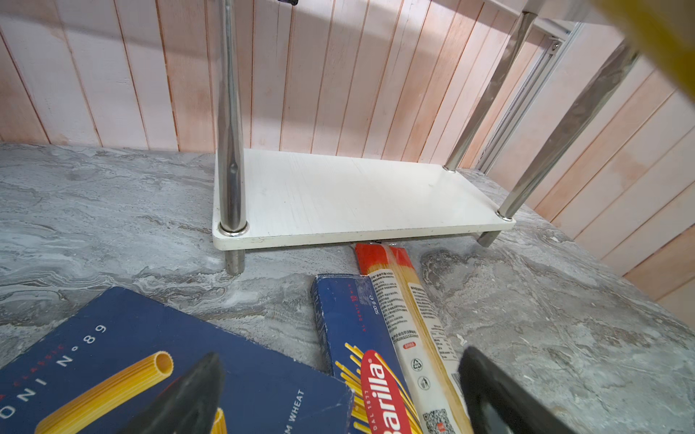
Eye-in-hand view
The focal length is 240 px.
Give the depth of the point at (x=416, y=213) relative to the camera. Round it.
Roughly 38 cm from the viewpoint.
Give the depth of the point at (x=162, y=223) relative to the camera. Round it.
Roughly 33 cm from the viewpoint.
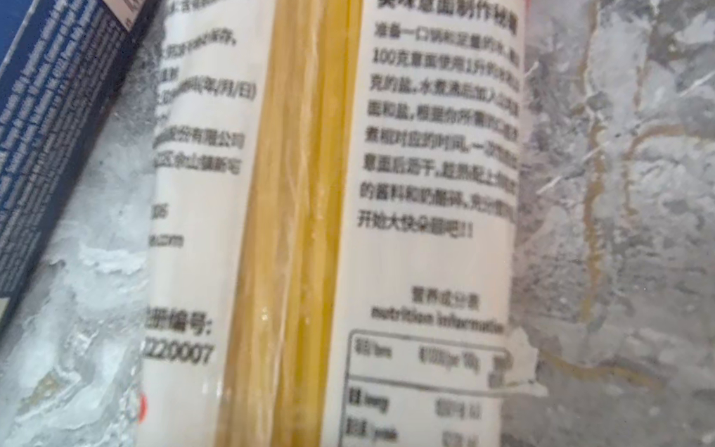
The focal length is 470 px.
Give the depth of the point at (x=501, y=107) relative to the camera. Round it.
Roughly 8 cm from the viewpoint.
Give the depth of the point at (x=458, y=444) relative to the camera. Round it.
Roughly 7 cm from the viewpoint.
